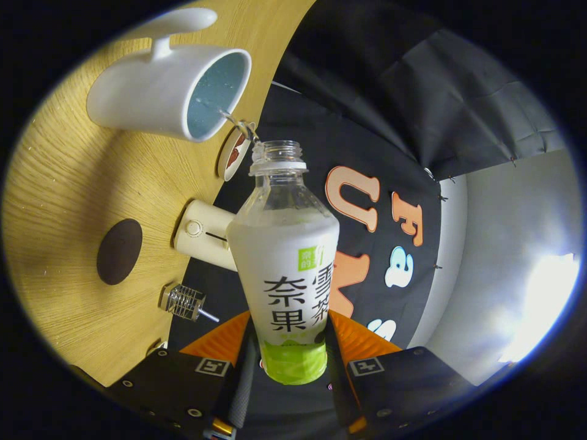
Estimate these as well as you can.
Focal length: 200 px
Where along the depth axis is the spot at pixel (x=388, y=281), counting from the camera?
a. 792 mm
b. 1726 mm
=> a
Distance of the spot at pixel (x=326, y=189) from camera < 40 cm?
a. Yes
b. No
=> b
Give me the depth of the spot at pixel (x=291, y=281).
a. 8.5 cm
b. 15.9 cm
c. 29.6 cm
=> a
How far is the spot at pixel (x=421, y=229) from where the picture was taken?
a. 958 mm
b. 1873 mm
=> a
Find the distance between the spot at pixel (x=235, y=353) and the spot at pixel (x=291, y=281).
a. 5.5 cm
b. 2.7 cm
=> a
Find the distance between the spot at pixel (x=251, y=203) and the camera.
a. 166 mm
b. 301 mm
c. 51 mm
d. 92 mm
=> d
